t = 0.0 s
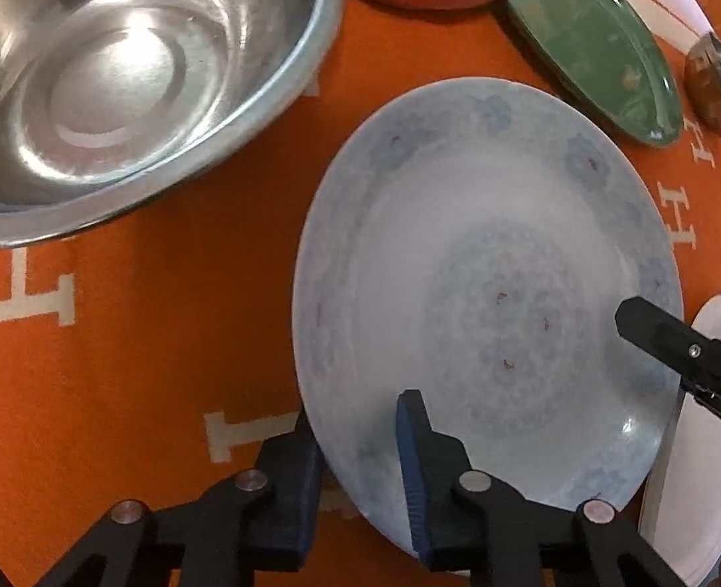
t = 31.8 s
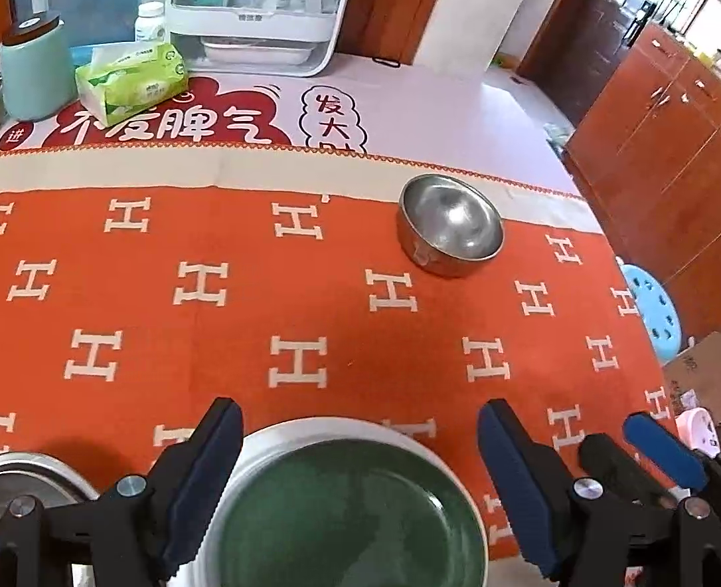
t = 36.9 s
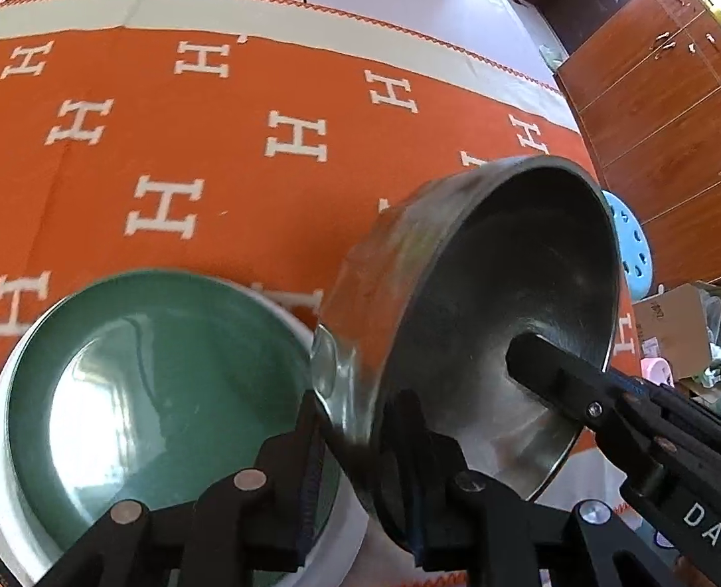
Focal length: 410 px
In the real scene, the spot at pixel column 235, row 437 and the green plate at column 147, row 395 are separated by 1.9 inches, point to point.
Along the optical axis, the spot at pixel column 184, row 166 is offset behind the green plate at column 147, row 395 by 3.2 inches.
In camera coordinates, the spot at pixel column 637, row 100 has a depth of 55.7 inches.
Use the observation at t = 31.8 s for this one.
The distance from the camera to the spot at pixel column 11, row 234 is 12.0 inches.
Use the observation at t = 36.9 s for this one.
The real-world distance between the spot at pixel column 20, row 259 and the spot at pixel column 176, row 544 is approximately 9.3 inches.
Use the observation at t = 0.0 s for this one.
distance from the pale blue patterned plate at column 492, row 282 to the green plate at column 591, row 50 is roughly 7.5 inches
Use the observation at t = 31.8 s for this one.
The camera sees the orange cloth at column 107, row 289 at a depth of 12.2 inches.
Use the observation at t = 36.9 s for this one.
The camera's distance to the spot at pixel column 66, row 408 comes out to 6.3 inches.
